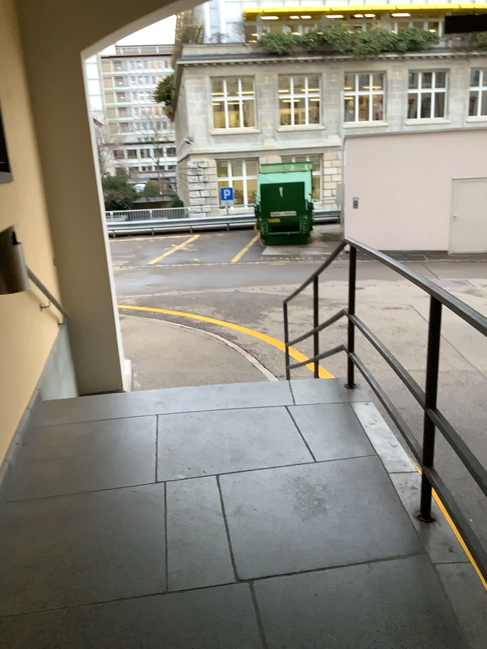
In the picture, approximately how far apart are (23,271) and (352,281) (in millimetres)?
1808

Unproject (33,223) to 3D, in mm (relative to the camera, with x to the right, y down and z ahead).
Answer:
(-1495, -673, 3857)

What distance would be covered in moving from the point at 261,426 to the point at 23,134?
2.47m

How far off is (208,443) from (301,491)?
0.64m

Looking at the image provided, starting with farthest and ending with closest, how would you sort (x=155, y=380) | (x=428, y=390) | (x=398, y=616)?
(x=155, y=380), (x=428, y=390), (x=398, y=616)

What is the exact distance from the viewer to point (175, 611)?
1.75 meters

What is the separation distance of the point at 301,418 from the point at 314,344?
812 mm

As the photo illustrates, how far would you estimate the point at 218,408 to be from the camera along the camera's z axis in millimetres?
3219

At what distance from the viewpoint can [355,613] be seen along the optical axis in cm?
172

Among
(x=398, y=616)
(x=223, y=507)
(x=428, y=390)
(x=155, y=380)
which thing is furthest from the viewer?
(x=155, y=380)

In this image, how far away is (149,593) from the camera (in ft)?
6.01

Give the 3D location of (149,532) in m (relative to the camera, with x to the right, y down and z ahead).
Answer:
(-0.37, 0.85, 2.14)

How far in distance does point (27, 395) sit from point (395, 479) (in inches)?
74.0

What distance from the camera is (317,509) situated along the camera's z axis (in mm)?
2238

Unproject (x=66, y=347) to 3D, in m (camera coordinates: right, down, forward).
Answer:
(-1.40, 0.24, 4.28)

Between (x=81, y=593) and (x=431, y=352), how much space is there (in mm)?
1482

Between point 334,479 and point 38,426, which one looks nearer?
point 334,479

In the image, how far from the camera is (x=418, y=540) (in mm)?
2041

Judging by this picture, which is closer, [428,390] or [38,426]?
[428,390]

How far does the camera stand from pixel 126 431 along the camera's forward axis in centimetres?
301

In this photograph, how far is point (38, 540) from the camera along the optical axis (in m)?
2.13

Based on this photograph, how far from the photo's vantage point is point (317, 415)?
309 centimetres
